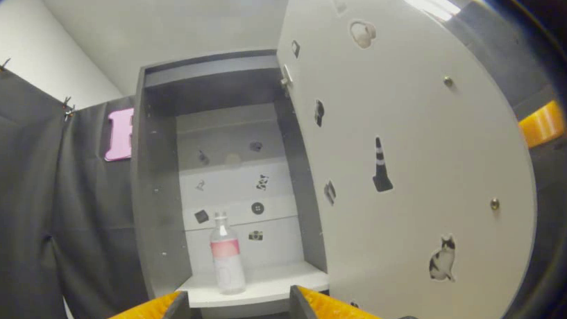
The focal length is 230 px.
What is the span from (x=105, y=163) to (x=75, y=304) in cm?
88.6

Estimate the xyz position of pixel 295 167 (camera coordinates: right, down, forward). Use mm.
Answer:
(37, 26, 648)

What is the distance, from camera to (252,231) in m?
0.65

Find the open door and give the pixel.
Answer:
(407, 170)

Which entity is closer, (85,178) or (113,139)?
(85,178)

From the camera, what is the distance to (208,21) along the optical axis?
5.893 ft

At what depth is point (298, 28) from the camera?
0.34 meters

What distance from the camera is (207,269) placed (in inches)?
22.86

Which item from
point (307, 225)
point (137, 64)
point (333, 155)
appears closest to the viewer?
point (333, 155)

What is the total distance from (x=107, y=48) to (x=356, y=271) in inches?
114.07

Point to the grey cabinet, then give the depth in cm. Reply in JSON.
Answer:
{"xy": [157, 205], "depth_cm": 44.6}

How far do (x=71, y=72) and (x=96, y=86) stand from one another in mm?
536

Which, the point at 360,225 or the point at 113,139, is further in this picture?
the point at 113,139

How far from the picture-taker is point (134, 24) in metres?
1.46

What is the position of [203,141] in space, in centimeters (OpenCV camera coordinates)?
(-28.0, -7.5, 74.7)

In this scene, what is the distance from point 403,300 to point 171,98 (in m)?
0.76

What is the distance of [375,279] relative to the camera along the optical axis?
0.697 ft

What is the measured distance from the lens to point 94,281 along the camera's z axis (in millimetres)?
575

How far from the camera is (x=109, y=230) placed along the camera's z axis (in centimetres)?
70.9

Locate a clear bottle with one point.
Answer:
(227, 254)
